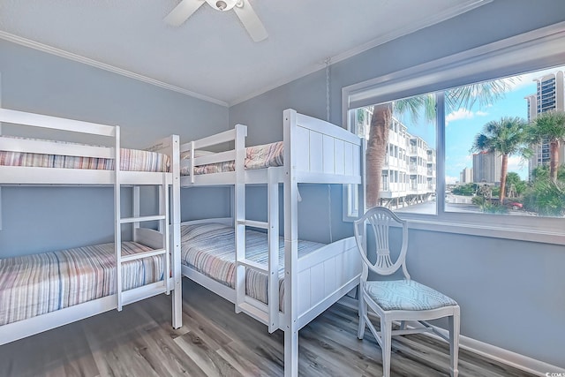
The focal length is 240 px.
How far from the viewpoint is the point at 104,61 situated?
252 cm

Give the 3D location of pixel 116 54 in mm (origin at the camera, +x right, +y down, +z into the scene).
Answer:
(-1669, -1353, 2398)

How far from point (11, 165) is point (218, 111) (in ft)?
8.56

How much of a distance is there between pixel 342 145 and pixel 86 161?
190 centimetres

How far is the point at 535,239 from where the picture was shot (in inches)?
61.1

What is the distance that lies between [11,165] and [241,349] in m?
1.91

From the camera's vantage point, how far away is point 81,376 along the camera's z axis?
1.53 meters

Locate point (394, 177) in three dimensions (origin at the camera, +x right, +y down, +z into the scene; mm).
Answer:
(1095, -104, 2332)

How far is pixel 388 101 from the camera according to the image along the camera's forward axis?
2.26 metres

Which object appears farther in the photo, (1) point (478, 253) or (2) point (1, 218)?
(2) point (1, 218)

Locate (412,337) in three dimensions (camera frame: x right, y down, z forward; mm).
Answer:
(1067, 1222, 1948)

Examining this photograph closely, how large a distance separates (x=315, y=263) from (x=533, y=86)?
1952 millimetres

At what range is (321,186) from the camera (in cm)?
264

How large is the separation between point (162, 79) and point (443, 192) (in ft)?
10.8

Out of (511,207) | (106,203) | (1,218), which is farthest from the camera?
(106,203)

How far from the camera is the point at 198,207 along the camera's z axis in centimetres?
333

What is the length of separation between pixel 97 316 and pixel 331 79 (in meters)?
3.29

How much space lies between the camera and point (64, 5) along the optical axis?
1747 millimetres

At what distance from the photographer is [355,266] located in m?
2.14

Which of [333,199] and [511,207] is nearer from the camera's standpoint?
[511,207]

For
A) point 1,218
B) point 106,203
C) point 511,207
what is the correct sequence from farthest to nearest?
point 106,203 > point 1,218 > point 511,207

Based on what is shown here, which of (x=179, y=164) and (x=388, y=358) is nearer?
(x=388, y=358)

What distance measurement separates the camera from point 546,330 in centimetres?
154
